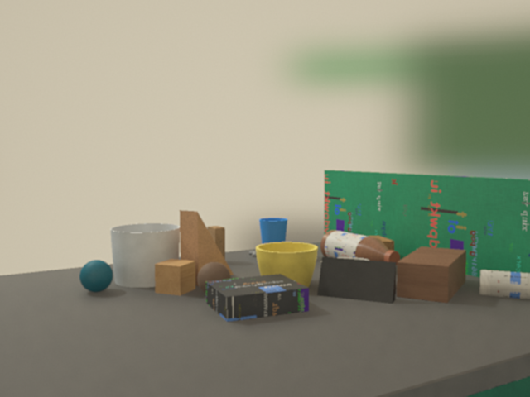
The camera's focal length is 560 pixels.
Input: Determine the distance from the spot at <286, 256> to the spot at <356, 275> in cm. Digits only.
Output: 12
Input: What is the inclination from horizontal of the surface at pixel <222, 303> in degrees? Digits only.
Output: 90
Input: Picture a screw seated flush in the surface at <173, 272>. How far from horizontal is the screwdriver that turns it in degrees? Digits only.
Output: 0
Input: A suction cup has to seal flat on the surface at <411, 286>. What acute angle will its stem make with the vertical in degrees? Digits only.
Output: 90
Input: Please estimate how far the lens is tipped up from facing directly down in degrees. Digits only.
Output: 85
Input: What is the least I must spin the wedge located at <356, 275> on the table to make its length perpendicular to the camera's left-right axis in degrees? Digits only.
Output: 65
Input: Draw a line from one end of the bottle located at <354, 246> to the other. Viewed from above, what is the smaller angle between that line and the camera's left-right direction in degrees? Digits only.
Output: 58
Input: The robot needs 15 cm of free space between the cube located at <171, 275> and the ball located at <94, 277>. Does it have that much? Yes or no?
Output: no
